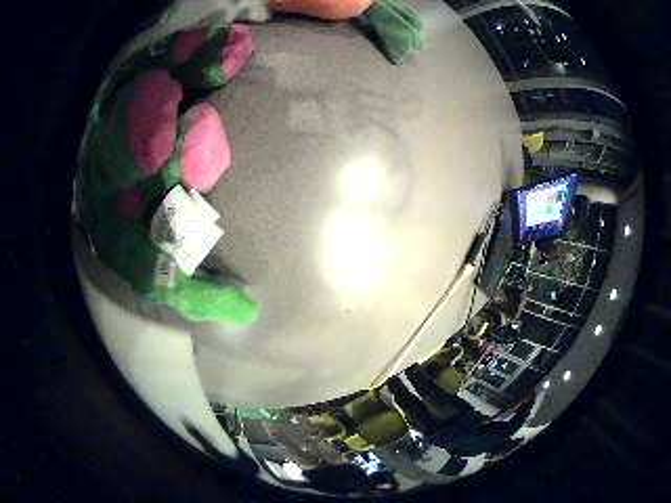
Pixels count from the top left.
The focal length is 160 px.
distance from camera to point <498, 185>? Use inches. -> Its depth is about 11.3 in.
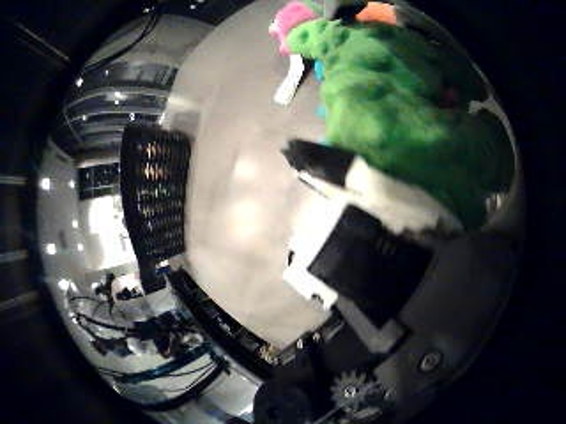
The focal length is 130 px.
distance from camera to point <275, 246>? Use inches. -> Its depth is about 5.2 in.
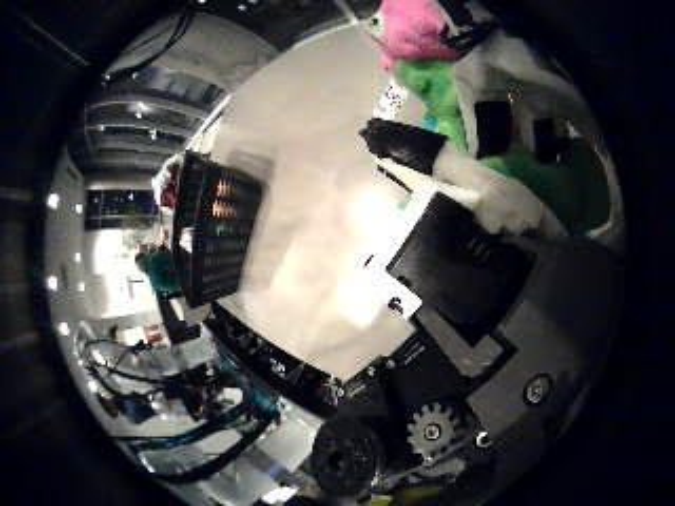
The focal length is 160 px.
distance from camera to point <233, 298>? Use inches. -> Its depth is about 16.7 in.
